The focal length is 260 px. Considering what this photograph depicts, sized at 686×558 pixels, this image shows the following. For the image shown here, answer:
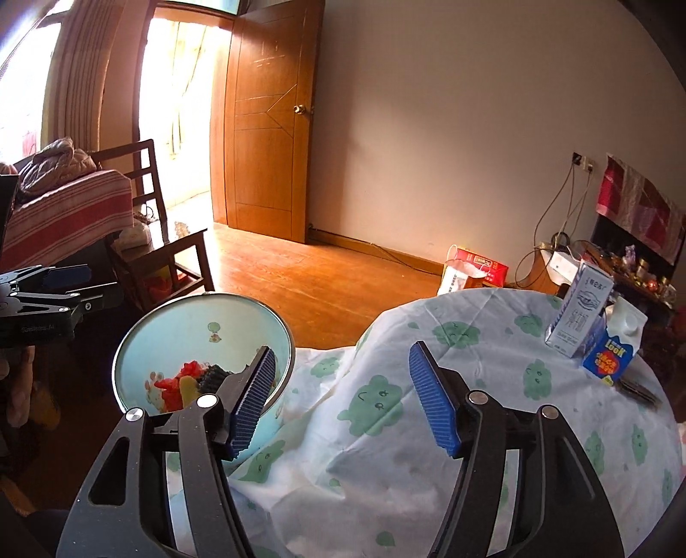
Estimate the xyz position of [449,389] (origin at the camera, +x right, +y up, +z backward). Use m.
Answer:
(0.038, -0.037, -0.080)

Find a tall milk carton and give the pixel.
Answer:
(578, 310)

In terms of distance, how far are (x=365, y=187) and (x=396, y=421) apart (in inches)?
65.18

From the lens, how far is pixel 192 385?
0.924ft

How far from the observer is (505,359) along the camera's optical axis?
263 millimetres

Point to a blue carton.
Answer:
(613, 343)

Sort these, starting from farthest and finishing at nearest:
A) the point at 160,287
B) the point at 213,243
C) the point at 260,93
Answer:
the point at 213,243 → the point at 260,93 → the point at 160,287

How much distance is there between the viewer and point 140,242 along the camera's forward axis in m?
0.81

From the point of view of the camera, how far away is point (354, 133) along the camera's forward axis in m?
1.52

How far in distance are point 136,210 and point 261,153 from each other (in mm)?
968

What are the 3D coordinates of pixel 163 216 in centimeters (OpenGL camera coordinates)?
(-87.7, 32.6, -108.7)

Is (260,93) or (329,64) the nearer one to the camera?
(329,64)

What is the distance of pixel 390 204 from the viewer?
5.424 feet

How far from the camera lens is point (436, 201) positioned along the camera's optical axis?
151.6 centimetres

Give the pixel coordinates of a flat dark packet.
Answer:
[639, 391]

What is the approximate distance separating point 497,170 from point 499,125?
0.912 ft

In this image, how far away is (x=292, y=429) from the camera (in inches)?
9.04

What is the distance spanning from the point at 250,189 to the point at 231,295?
1.80 m

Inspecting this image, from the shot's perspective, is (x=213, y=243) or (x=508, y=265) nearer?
(x=508, y=265)

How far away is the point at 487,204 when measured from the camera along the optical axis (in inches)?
54.13
